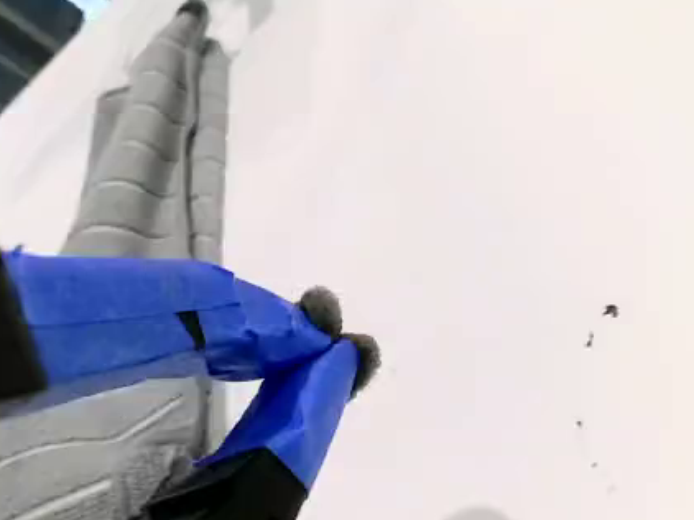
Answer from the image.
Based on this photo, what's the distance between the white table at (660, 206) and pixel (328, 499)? 11.6 cm
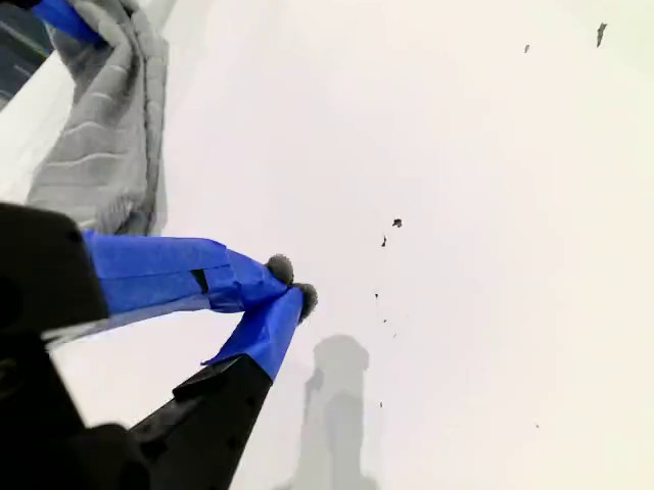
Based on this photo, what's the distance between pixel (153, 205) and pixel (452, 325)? 19.0 cm
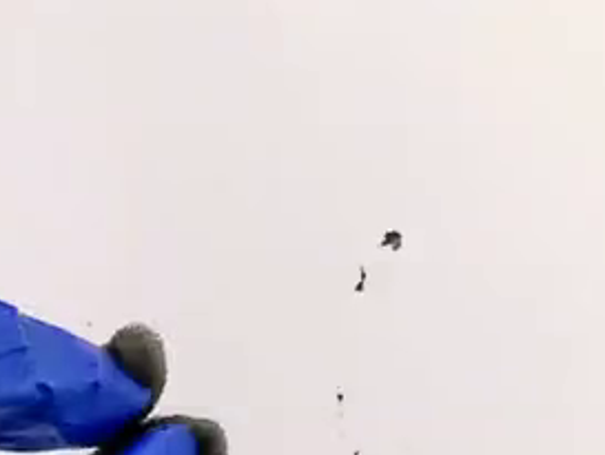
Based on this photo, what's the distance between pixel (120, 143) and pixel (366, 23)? 5.6 cm
